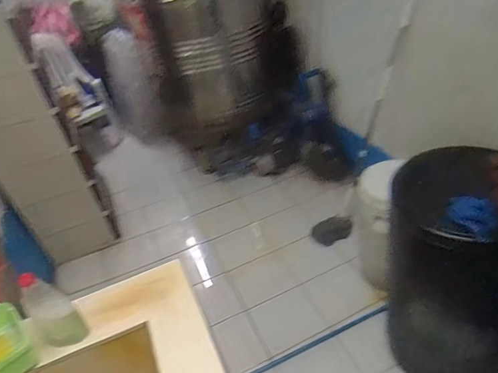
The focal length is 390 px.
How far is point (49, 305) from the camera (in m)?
0.861
